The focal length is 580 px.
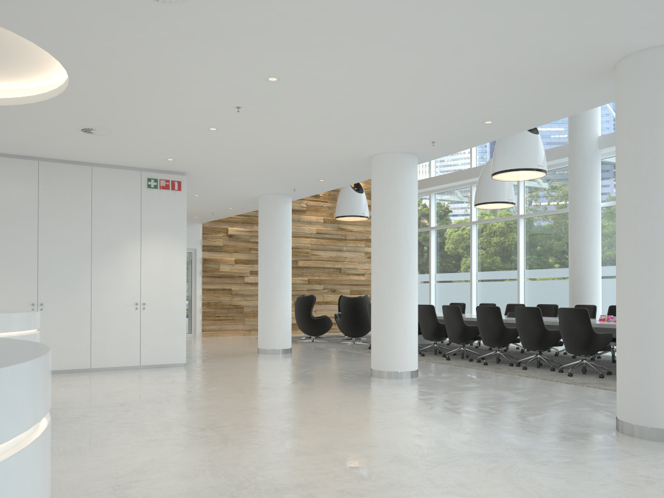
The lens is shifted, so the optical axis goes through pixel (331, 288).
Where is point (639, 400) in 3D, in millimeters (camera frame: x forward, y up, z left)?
(4588, -890, -2450)

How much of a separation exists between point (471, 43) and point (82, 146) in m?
5.37

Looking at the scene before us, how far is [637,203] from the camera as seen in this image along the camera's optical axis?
4610 mm

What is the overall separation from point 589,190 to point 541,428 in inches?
351

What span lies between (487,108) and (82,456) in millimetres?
4992

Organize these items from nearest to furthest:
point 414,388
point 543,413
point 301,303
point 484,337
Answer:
point 543,413, point 414,388, point 484,337, point 301,303

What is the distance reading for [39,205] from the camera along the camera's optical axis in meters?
8.18

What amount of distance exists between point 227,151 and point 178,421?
4.07m

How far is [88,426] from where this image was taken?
196 inches

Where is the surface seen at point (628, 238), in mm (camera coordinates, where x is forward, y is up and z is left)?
(4683, 412, -2416)

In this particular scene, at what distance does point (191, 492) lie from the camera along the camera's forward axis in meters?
3.31

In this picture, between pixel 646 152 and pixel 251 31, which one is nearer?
pixel 251 31

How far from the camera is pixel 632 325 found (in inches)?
183

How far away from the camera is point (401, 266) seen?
7.84 meters

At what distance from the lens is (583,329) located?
7.92m

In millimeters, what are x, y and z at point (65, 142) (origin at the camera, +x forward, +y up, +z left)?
(7424, 1883, 3445)

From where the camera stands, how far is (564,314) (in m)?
8.11

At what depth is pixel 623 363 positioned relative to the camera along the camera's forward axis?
4735 millimetres

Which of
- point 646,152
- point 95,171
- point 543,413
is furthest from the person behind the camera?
point 95,171

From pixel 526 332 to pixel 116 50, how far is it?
22.3ft

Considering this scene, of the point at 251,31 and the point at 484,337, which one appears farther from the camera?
the point at 484,337

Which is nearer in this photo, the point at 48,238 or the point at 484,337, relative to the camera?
the point at 48,238

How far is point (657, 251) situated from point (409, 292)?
3.70m
